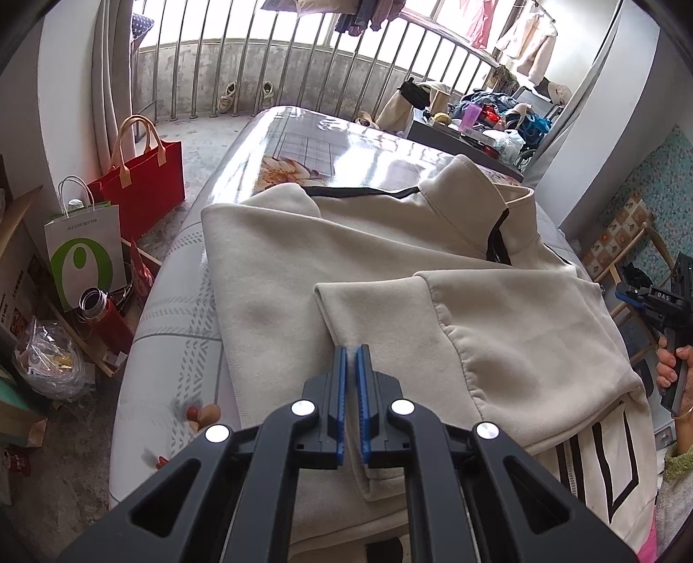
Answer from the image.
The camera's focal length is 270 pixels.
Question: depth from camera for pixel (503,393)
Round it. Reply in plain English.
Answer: Pixel (503,393) lies at roughly 14 cm from the camera.

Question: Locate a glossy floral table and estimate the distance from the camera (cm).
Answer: (302,138), 32 cm

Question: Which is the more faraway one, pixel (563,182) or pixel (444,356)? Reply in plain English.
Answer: Checking pixel (563,182) against pixel (444,356), the farther from the camera turns out to be pixel (563,182).

